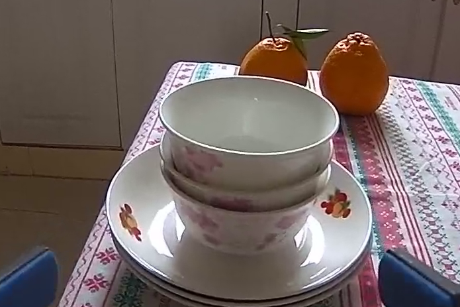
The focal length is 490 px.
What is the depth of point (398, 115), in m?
0.562
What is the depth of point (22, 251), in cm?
114.5
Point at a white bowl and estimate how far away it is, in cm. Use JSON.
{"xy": [236, 134], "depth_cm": 33.5}
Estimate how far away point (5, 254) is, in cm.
113.1
